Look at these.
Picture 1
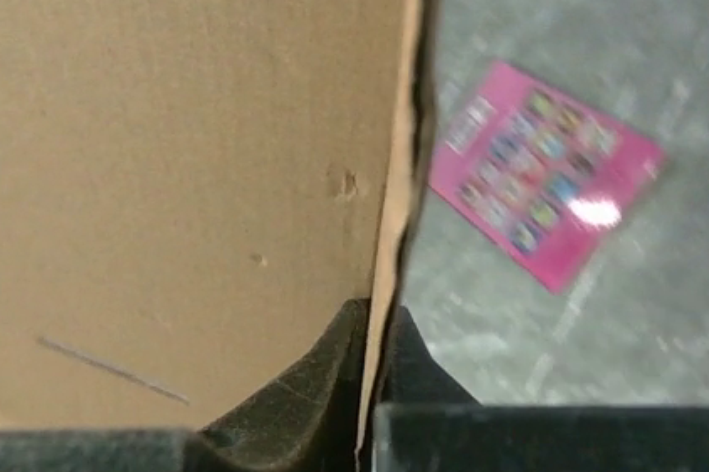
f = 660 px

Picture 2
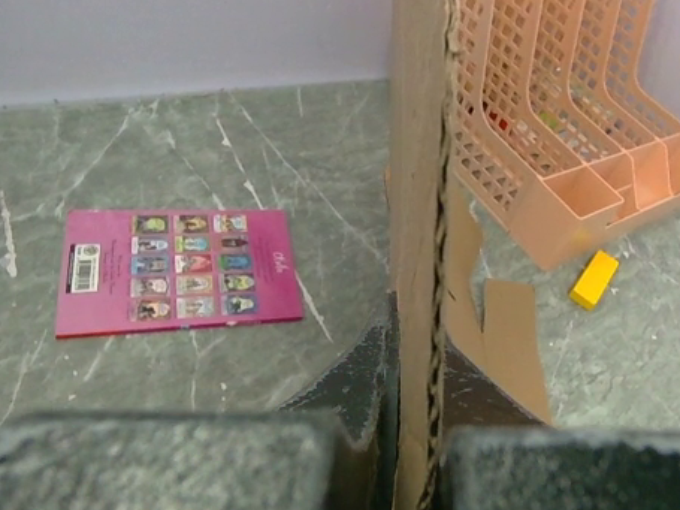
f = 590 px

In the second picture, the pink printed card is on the left.
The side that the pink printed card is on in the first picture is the right.
